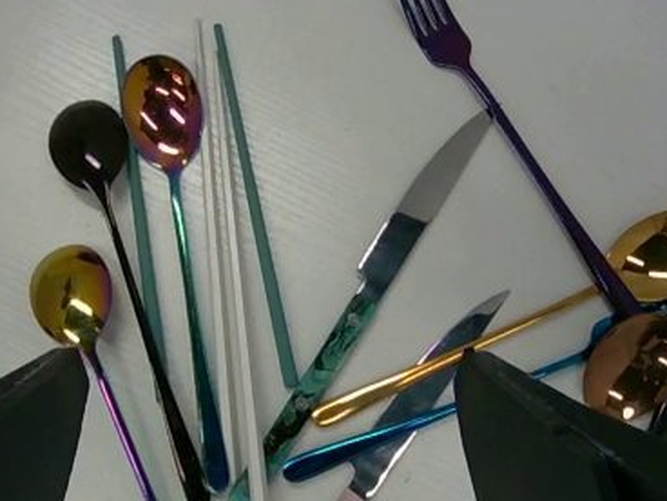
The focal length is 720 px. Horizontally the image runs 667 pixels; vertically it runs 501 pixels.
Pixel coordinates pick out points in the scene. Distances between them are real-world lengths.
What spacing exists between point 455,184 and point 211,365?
5.81 inches

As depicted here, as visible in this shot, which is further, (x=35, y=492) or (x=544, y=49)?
(x=544, y=49)

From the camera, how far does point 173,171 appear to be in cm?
34.6

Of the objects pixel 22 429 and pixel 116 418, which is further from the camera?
pixel 116 418

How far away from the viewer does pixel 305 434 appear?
1.079 feet

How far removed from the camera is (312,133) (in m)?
0.358

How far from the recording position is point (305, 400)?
328 millimetres

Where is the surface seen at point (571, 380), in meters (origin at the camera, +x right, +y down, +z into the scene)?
(0.110, 0.061, 0.343)

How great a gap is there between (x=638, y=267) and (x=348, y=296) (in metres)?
0.134

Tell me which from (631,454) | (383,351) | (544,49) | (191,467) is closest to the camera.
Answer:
(631,454)

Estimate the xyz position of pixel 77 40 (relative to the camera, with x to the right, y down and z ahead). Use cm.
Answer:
(-13.3, -10.8, 36.0)

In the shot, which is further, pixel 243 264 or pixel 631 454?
pixel 243 264

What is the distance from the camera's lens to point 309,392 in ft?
1.080

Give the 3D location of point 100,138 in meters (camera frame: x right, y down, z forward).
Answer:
(-0.112, -0.054, 0.337)

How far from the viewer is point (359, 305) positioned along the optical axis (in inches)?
13.35

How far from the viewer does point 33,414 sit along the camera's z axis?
114mm

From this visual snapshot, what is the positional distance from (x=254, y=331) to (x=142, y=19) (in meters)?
0.172

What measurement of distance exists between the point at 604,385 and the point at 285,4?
0.793 feet

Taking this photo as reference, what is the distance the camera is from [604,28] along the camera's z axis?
379mm

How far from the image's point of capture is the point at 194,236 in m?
0.344

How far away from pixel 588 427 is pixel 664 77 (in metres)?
0.325

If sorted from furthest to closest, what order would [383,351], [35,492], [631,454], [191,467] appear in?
[383,351] → [191,467] → [35,492] → [631,454]

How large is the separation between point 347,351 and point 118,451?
0.379 ft
